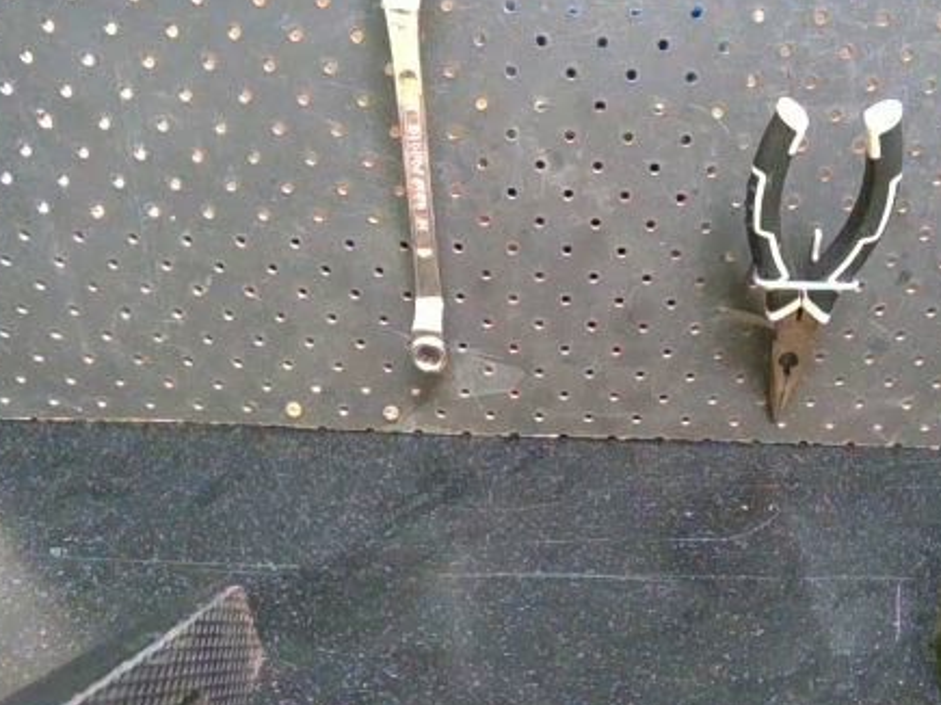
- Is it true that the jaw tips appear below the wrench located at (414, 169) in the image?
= yes
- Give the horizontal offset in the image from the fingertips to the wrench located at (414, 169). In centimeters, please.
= left: 8.8
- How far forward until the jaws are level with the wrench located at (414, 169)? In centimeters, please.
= 24.1
